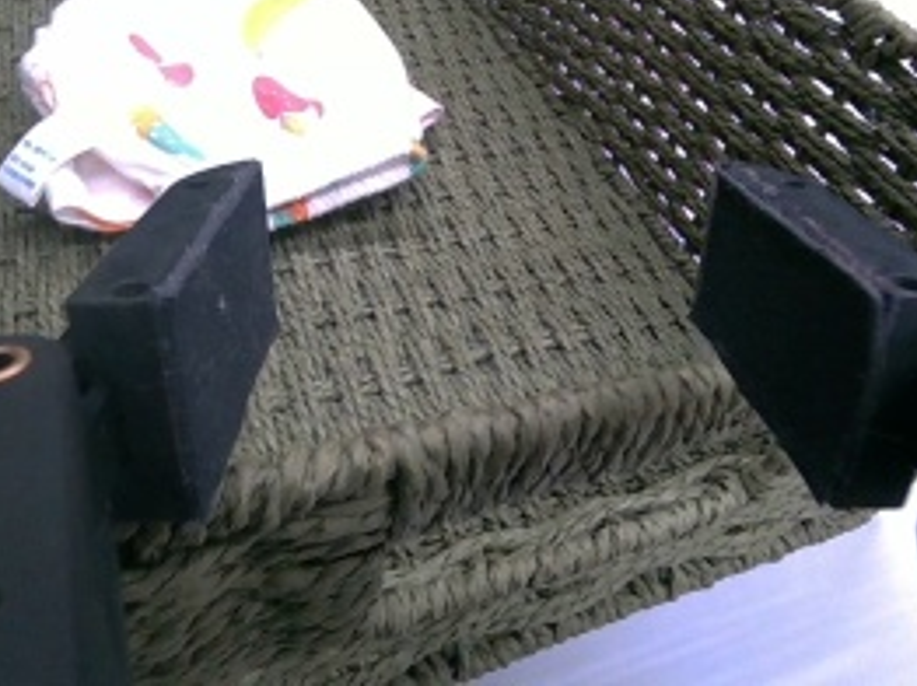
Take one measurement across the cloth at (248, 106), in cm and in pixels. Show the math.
True span: about 14.7 cm
Edges: (34, 102), (440, 110)
Apparent span = sqrt((440 - 34)^2 + (110 - 102)^2) = 406 px
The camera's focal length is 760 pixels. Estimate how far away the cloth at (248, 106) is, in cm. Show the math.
Depth = focal length * true span / apparent span = 760 * 14.7 / 406 = 27.5 cm
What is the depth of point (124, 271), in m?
0.079
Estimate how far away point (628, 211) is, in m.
0.311
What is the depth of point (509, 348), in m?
0.250
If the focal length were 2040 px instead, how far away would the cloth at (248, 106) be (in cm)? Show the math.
Depth = focal length * true span / apparent span = 2040 * 14.7 / 406 = 73.9 cm
